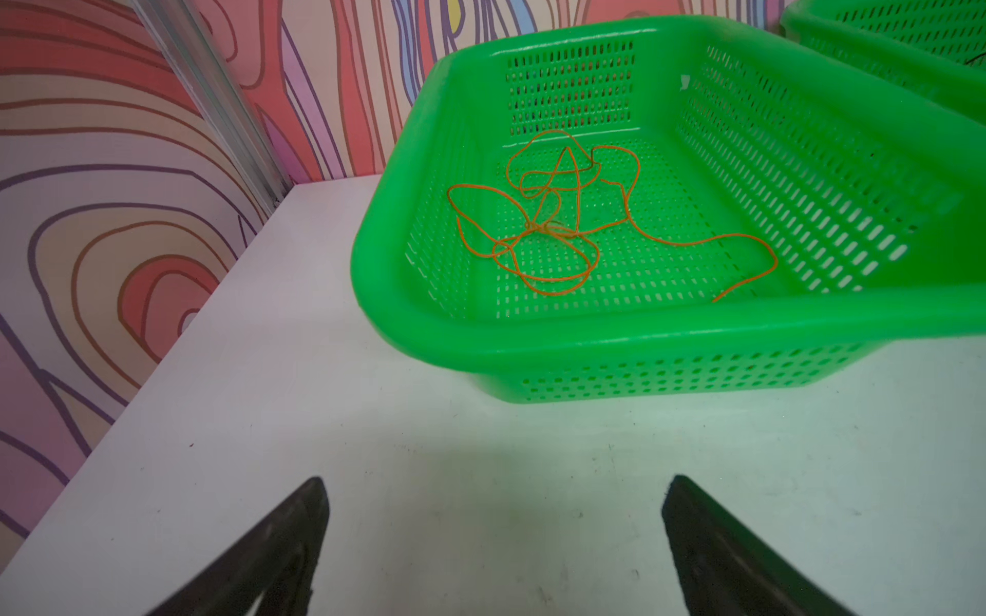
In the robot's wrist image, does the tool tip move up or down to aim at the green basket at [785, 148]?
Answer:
Camera frame says up.
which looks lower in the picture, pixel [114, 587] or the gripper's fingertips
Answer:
In the picture, pixel [114, 587] appears lower than the gripper's fingertips.
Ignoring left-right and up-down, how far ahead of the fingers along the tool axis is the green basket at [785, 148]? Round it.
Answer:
18 centimeters.
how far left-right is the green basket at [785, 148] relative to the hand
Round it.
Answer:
From here, 19 centimeters right.
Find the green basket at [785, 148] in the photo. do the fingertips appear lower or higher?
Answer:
In the photo, the fingertips appear lower than the green basket at [785, 148].
